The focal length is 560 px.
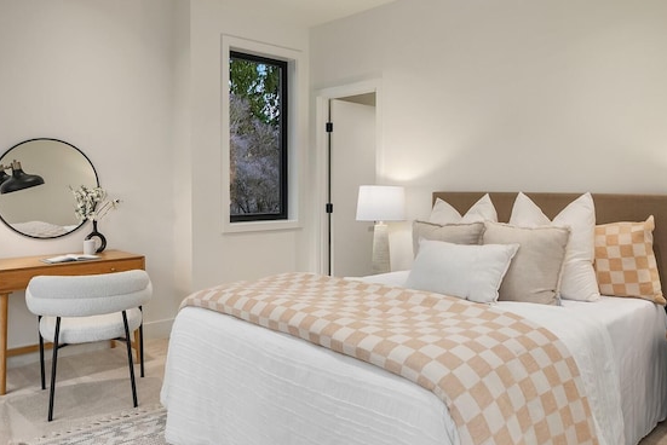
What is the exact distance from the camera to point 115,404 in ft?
10.1

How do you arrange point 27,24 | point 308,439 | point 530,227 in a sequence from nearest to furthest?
1. point 308,439
2. point 530,227
3. point 27,24

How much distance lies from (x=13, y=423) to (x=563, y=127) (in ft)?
11.2

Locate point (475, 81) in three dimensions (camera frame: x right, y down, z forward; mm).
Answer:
(951, -947, 3753)

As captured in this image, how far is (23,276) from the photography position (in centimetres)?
332

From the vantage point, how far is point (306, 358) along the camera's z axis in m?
1.90

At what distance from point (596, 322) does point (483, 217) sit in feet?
3.95

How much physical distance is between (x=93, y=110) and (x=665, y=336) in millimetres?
3878

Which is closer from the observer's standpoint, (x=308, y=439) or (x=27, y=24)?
(x=308, y=439)

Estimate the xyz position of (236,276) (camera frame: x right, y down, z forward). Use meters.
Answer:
(-0.80, 0.44, 4.58)

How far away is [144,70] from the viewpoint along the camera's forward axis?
430 cm

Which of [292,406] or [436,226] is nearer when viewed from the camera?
[292,406]

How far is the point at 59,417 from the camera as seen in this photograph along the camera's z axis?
2.88 meters

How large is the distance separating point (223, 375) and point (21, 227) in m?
2.29

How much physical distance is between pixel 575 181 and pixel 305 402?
2213 mm

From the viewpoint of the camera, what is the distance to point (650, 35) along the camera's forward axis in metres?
2.93

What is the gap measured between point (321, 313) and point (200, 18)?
10.0ft

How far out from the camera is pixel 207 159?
14.2 ft

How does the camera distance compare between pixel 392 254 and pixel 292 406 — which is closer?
pixel 292 406

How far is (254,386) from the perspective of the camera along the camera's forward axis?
207cm

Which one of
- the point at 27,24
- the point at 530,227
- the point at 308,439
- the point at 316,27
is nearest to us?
the point at 308,439

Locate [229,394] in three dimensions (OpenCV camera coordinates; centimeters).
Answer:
(-41, 68, 220)

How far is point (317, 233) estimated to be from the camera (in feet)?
16.4
